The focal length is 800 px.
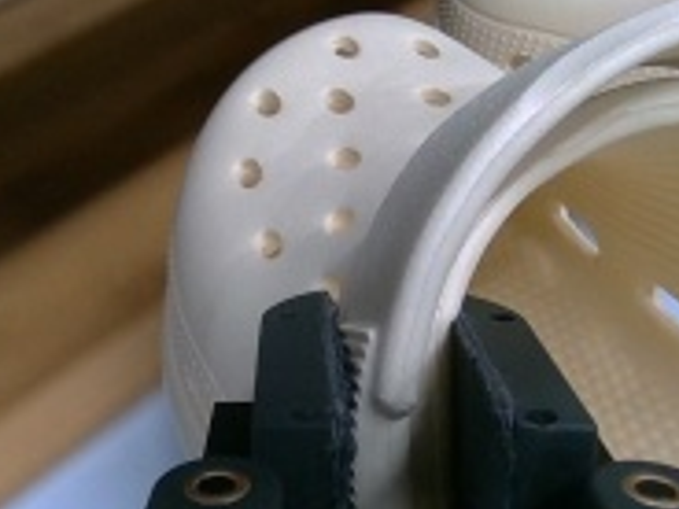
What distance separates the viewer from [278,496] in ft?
0.224

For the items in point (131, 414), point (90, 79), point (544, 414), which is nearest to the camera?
point (544, 414)

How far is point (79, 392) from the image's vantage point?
0.234 m

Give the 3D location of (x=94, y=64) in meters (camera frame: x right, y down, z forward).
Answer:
(-0.104, -0.079, 0.339)

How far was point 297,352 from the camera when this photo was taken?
8.8 cm

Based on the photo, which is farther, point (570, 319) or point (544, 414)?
point (570, 319)

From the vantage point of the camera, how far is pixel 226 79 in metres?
0.334

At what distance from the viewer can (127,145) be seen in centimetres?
30.8

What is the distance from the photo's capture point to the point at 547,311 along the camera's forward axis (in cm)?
18.9

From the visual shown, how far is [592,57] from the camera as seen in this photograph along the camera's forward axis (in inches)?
3.74

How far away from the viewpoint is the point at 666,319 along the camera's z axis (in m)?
0.173

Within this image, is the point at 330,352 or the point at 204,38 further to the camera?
the point at 204,38

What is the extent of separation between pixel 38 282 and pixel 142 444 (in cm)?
7.2

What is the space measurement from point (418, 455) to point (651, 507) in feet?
0.093

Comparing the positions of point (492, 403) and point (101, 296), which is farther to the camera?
point (101, 296)

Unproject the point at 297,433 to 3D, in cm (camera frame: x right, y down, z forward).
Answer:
(-0.4, 1.7, 7.5)

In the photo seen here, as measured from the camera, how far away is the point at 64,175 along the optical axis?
0.978 ft

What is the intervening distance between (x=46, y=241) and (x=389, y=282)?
0.704ft

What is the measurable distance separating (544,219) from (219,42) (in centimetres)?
20.7

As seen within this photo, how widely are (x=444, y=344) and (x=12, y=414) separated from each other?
0.179 m

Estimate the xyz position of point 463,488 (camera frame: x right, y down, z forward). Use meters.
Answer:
(0.013, 0.025, 0.085)

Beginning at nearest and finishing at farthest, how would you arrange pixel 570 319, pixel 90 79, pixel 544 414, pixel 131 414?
pixel 544 414 < pixel 570 319 < pixel 131 414 < pixel 90 79

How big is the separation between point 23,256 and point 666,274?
20.5 centimetres
